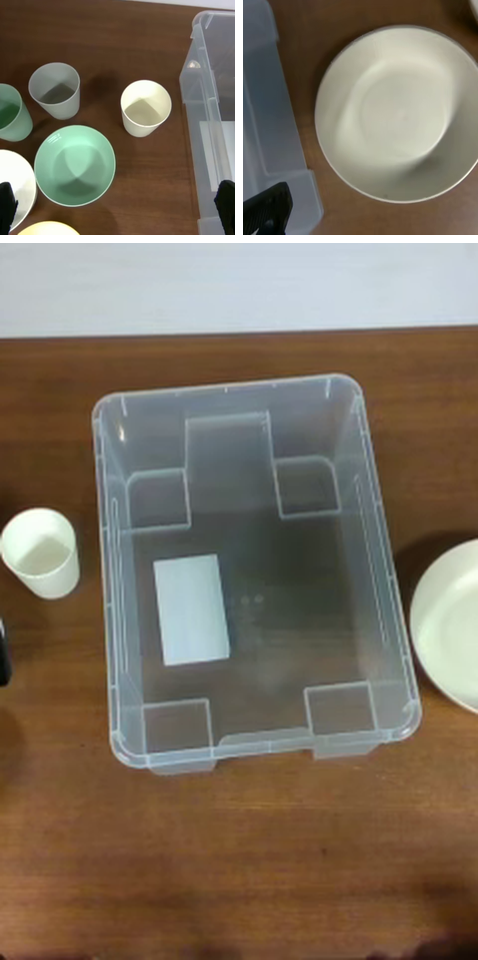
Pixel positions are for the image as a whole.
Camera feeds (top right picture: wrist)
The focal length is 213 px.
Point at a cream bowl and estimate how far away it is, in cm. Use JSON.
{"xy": [402, 112], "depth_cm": 29.2}
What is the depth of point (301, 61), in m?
0.32
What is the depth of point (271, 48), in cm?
32.6
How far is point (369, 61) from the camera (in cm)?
28.1
